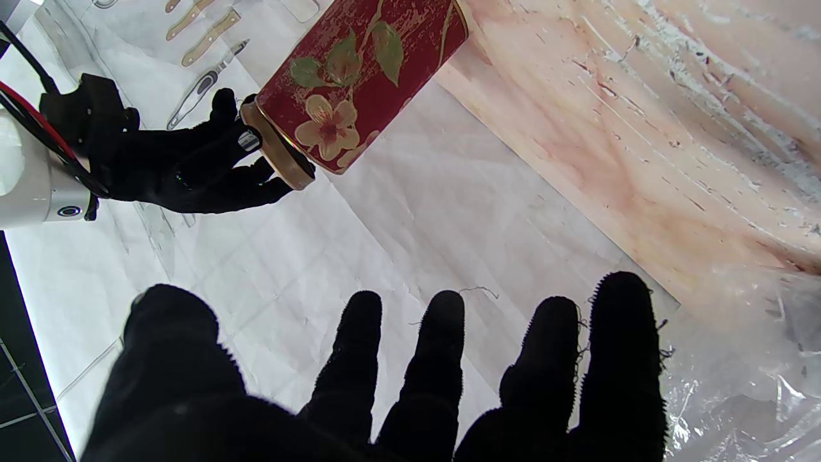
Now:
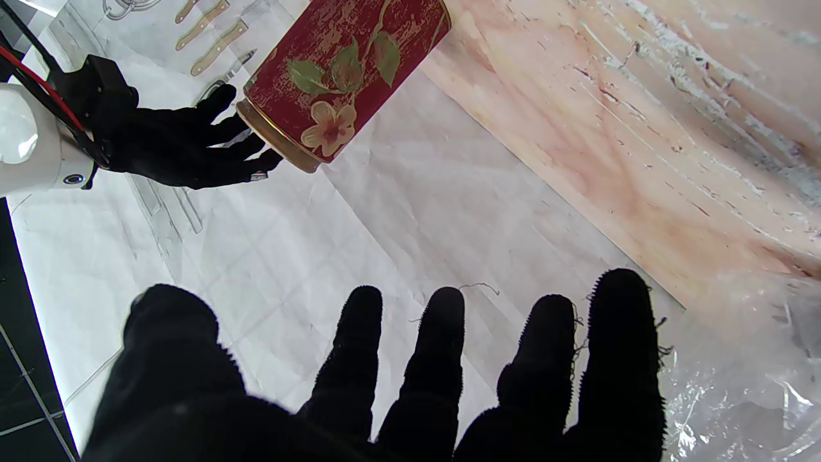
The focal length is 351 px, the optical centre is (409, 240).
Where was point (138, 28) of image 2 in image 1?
[127, 17]
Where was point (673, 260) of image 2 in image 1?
[667, 254]
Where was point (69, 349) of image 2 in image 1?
[61, 344]
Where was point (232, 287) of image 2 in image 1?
[226, 282]
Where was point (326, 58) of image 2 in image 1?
[324, 51]
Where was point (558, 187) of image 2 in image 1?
[554, 181]
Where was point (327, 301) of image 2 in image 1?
[322, 295]
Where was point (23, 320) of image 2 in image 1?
[13, 315]
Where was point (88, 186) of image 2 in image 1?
moved
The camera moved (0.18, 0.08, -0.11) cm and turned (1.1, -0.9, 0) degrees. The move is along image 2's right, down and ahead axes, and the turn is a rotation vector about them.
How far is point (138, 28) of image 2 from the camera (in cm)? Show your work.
Match in image 1: (127, 17)
Lens distortion: small
Without the rotation = (127, 17) rotated by (-1.1, 0.9, 0) degrees = (139, 29)
Shift in x = 139 - 138 = 1 px, too small to triangulate
Estimated depth: about 77.0 cm
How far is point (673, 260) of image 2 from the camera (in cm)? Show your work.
Match in image 1: (667, 254)
Lens distortion: small
Without the rotation = (667, 254) rotated by (-1.1, 0.9, 0) degrees = (676, 261)
Shift in x = 676 - 673 = 3 px, too small to triangulate
Estimated depth: about 33.4 cm
